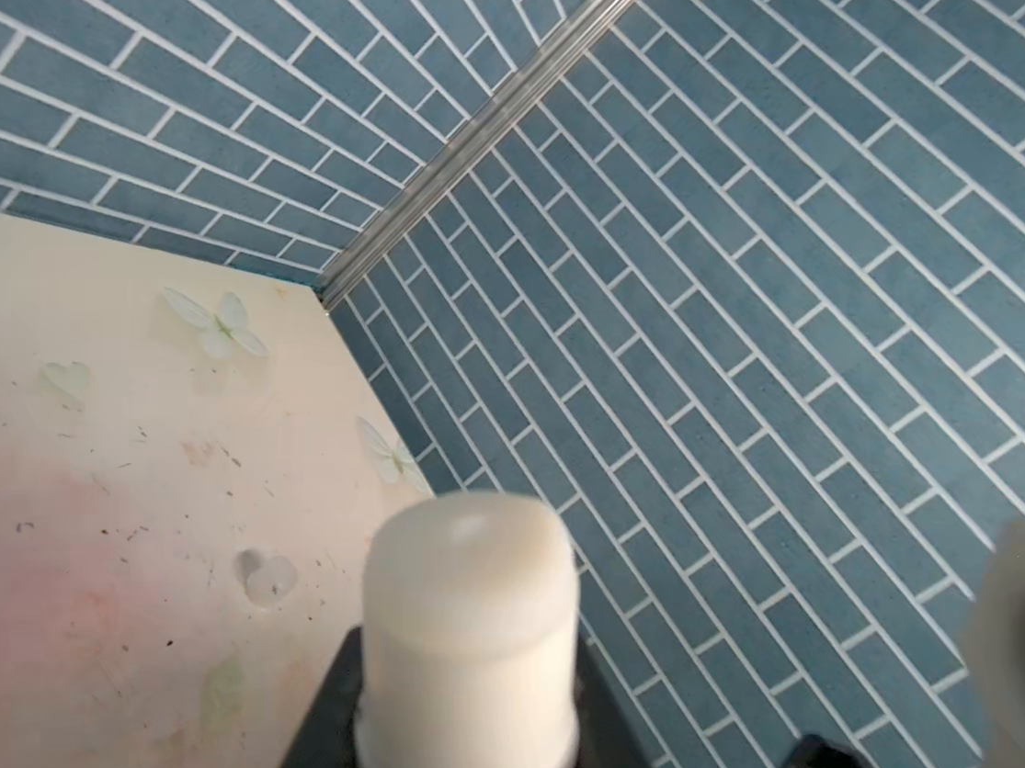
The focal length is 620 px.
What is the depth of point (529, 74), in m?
0.78
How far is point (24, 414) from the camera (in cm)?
38.6
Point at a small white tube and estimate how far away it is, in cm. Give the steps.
Pixel: (466, 722)
Edge pixels: (362, 643), (575, 643)
Apparent size = 575 − 362 = 213 px
Physical size ≈ 2.2 cm
Distance from the camera = focal length × physical size ÷ apparent size = 620 × 2.2 ÷ 213 = 6.4 cm
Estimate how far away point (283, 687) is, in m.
0.40
